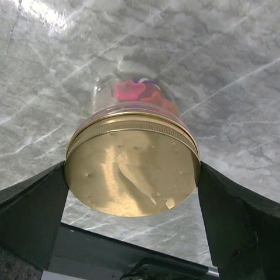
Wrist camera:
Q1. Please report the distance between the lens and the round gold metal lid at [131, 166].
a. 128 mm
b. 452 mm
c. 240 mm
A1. a. 128 mm

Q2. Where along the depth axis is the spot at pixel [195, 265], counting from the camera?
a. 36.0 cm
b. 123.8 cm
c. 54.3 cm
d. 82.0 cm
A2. a. 36.0 cm

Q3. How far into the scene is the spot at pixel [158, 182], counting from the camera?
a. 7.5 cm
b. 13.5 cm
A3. b. 13.5 cm

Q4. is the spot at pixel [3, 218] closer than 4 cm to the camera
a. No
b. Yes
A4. a. No

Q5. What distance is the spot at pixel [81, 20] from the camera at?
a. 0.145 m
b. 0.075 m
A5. a. 0.145 m

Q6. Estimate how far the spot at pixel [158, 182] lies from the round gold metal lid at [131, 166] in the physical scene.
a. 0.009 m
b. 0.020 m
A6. b. 0.020 m

